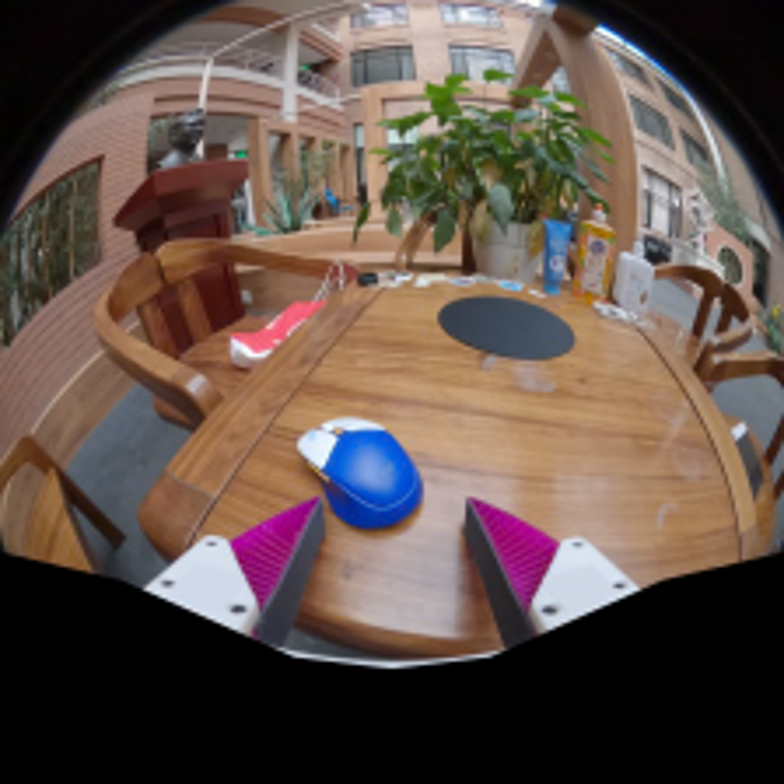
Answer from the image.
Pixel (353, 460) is 35 mm above the table.
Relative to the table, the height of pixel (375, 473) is 32 mm.
